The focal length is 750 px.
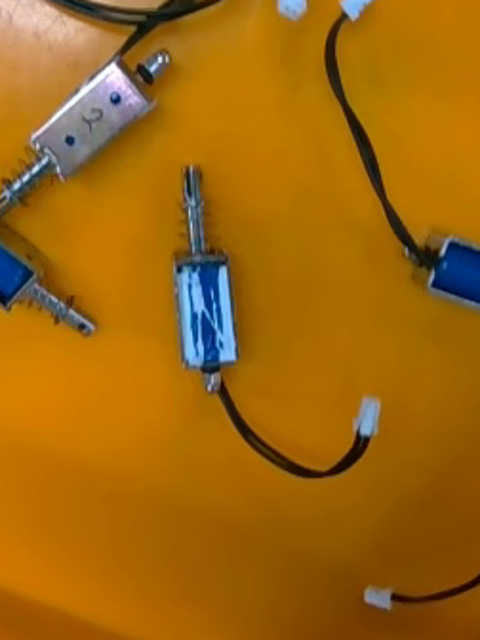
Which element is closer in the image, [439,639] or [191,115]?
[191,115]

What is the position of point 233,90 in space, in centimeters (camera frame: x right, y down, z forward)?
(-0.2, -6.0, 19.7)

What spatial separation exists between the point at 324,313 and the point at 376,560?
0.09m

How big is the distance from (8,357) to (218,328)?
0.06 meters

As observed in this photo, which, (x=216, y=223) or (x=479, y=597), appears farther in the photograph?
(x=479, y=597)

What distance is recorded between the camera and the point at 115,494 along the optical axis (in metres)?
0.23

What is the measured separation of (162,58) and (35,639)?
176 millimetres

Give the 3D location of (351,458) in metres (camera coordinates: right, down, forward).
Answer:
(0.028, 0.035, 0.194)

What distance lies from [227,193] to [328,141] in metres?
0.03

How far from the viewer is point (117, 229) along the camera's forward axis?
0.671ft

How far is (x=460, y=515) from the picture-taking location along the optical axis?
238 mm

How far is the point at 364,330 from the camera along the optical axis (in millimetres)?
218

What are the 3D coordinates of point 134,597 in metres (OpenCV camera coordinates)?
(-0.034, 0.090, 0.239)

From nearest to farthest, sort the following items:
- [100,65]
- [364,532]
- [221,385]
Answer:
[100,65] < [221,385] < [364,532]

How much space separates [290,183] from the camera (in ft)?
0.67

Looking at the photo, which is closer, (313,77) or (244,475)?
(313,77)

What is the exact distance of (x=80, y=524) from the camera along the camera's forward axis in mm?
230

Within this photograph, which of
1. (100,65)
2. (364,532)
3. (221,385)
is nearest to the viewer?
(100,65)

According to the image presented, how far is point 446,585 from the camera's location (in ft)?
0.81

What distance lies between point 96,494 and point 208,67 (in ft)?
0.42

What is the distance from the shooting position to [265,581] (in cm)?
24.0

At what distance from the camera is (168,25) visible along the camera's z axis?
191mm

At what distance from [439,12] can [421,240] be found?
0.06 metres
